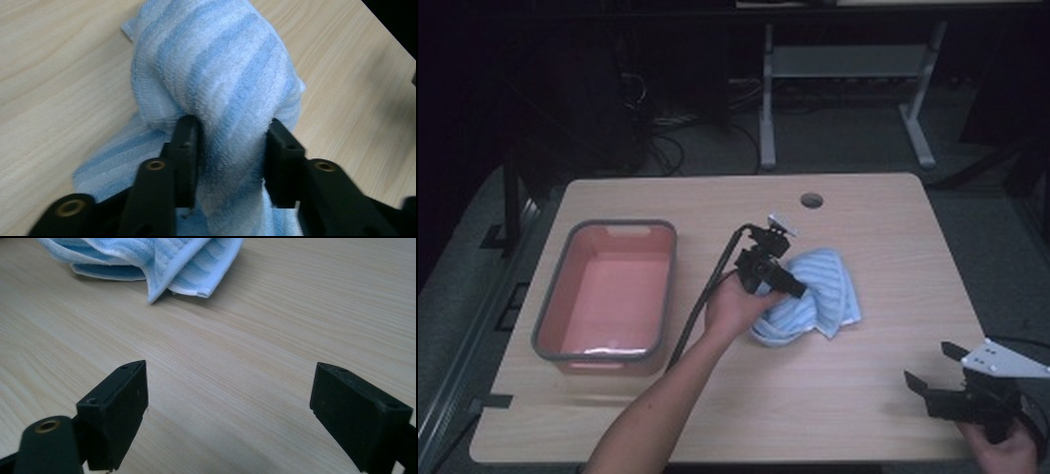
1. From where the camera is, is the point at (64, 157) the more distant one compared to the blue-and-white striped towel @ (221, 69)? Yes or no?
Yes
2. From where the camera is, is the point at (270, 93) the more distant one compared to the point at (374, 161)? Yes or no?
No
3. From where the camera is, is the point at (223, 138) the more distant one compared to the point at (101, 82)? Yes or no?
No
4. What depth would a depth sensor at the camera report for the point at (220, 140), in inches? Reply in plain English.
About 3.5 inches from the camera.
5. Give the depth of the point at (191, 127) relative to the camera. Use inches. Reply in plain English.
The depth is 3.5 inches.
